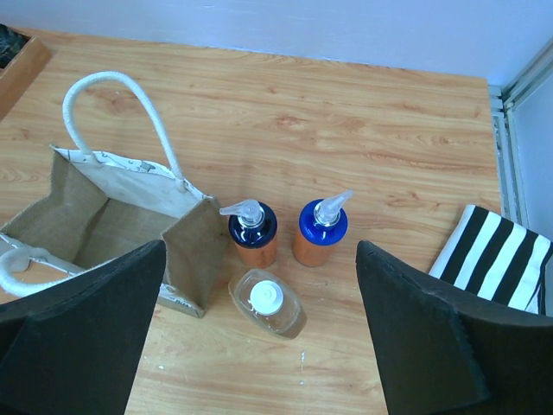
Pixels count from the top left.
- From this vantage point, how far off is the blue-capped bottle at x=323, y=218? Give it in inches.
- roughly 13.8 in
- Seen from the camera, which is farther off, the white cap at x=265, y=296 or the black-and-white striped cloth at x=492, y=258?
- the black-and-white striped cloth
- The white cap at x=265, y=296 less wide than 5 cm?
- yes
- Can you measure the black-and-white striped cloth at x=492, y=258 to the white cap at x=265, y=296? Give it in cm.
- roughly 36.7 cm
